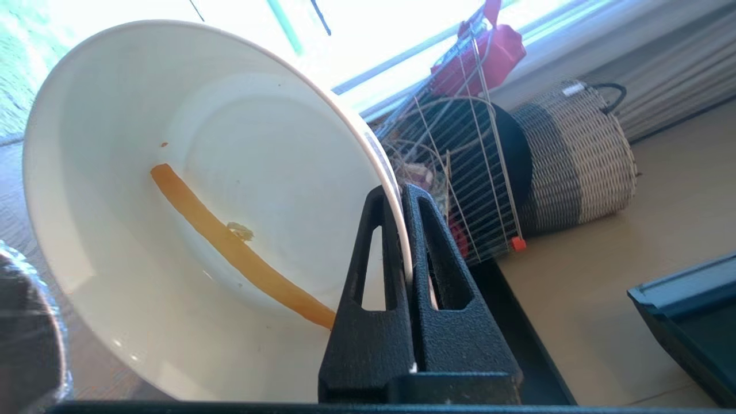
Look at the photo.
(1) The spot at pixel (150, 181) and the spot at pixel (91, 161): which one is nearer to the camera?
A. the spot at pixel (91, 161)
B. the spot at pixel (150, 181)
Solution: A.
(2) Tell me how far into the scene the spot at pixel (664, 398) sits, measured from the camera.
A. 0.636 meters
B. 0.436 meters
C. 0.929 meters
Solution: A.
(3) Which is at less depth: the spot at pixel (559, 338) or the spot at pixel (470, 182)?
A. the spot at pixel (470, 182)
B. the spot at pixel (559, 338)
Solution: B.
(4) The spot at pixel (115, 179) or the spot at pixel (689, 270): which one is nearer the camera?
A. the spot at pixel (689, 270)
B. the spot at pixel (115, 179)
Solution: B.
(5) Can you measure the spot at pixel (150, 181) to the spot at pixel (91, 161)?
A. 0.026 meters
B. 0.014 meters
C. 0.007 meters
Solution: A.
